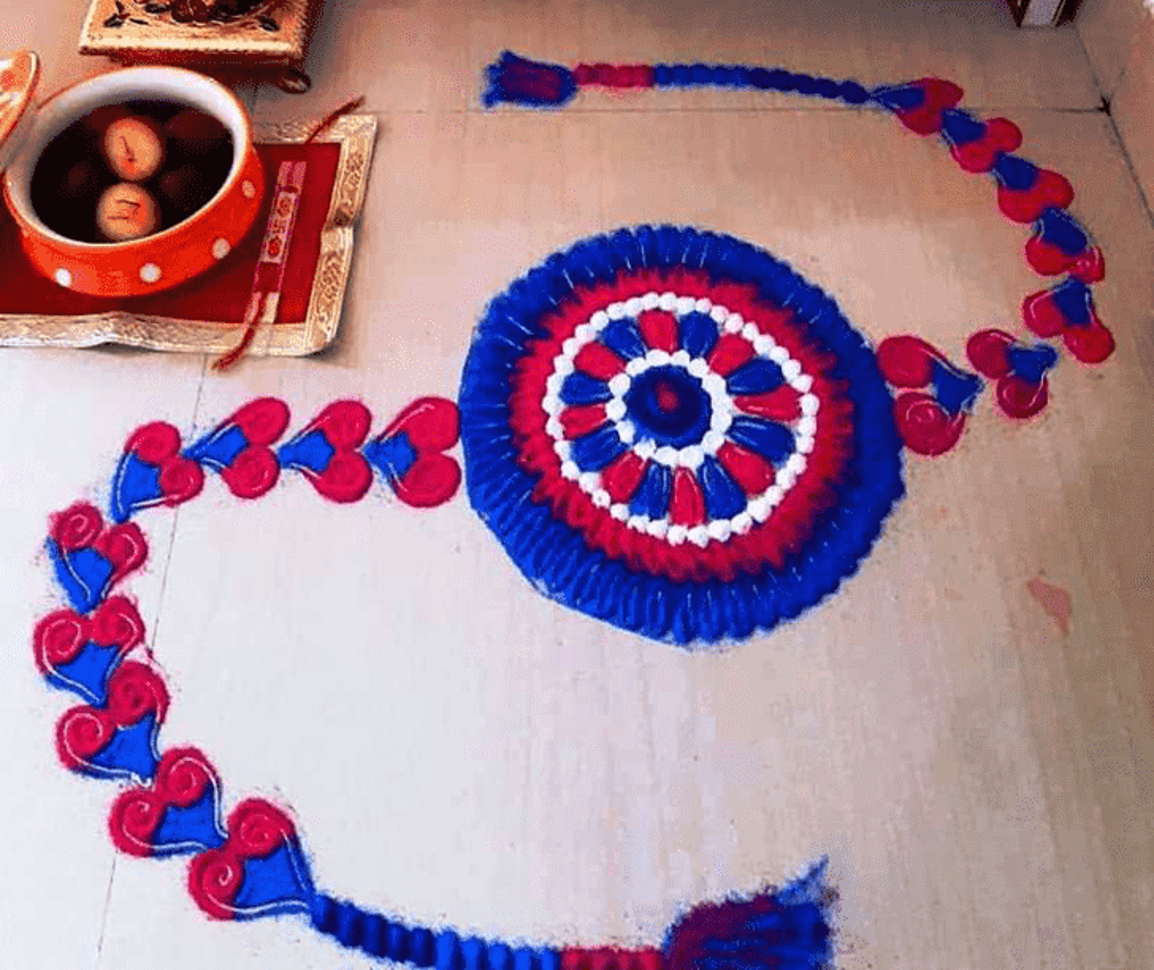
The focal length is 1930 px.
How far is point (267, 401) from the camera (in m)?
1.182
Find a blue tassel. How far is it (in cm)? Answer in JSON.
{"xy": [528, 83], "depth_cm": 132.8}
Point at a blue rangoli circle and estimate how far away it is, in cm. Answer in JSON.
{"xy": [679, 433], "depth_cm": 117.3}
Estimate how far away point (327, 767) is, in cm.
106.5
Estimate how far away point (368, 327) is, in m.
1.214
